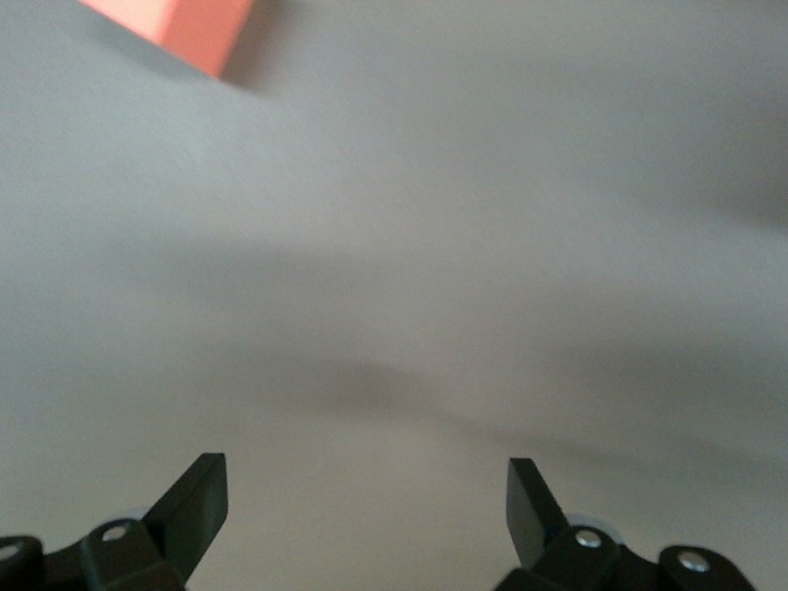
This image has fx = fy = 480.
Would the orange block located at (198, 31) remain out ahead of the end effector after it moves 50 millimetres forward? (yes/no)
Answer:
yes
